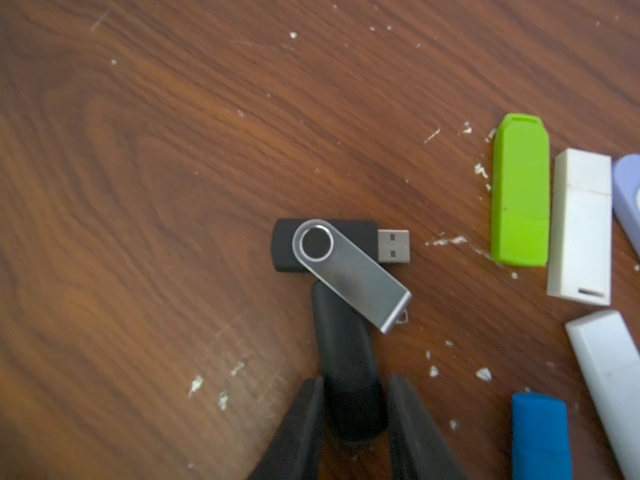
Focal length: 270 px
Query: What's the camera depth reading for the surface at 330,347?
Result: 9.2 cm
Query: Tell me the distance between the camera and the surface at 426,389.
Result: 9.5 cm
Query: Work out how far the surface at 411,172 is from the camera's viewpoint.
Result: 11.3 cm
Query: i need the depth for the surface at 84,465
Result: 10.2 cm
